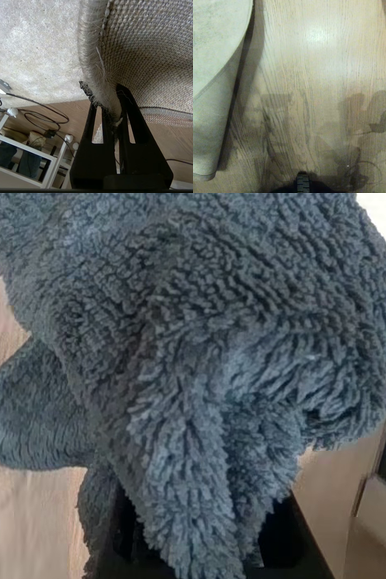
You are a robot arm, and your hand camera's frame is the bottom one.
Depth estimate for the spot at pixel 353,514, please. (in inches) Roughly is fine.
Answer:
28 in
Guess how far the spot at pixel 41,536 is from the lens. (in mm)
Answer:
505 mm
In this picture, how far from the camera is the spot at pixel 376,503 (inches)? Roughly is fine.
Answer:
27 in
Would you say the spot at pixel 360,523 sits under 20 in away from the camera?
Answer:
Nope
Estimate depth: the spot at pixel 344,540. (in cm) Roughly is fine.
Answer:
74 cm
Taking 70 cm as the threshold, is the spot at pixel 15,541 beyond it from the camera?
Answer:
Nope
